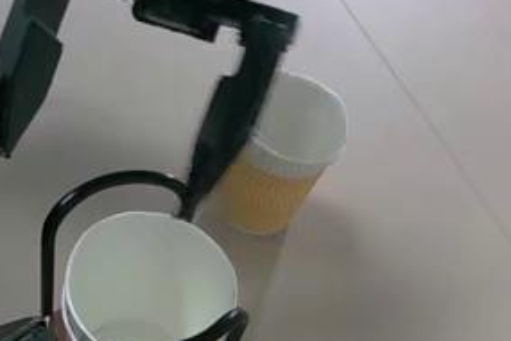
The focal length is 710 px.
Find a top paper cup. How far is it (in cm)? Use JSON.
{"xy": [149, 279], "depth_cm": 32.2}
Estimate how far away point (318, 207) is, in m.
0.471
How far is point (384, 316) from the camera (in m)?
0.437
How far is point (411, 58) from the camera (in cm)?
58.0
